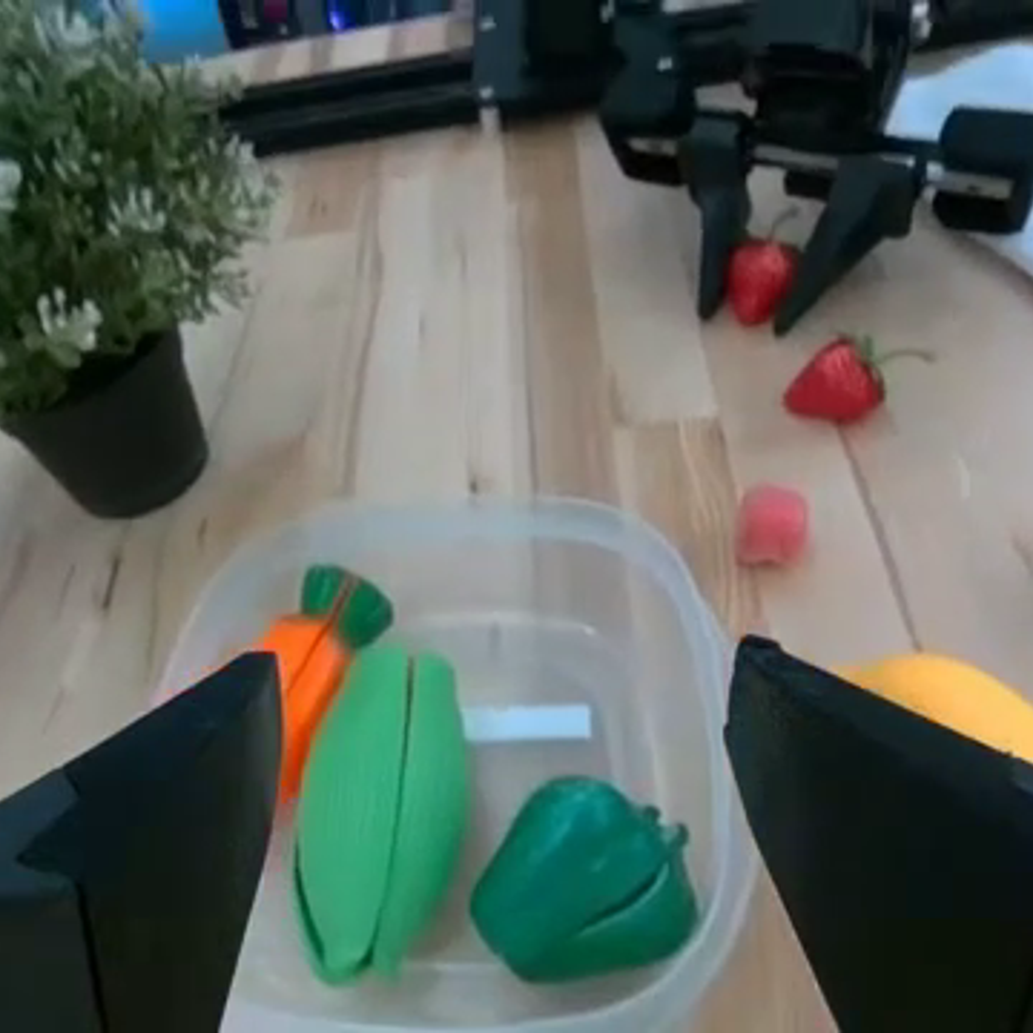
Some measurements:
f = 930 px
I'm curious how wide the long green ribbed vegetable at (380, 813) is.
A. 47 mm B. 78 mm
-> A.
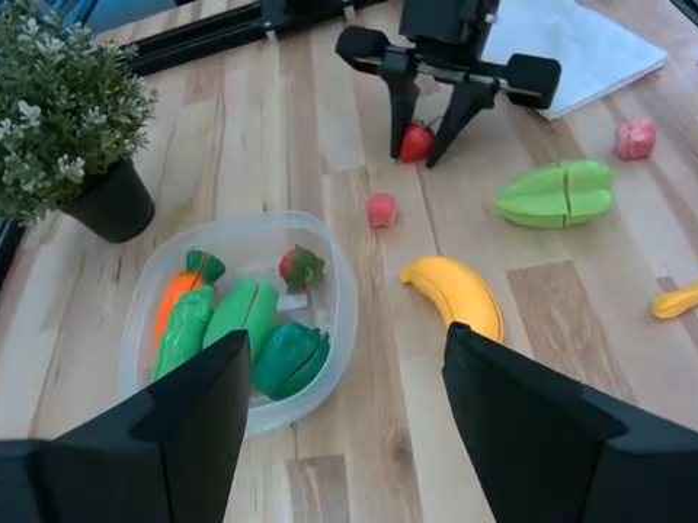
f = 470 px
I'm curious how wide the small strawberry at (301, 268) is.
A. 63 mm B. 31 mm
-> B.
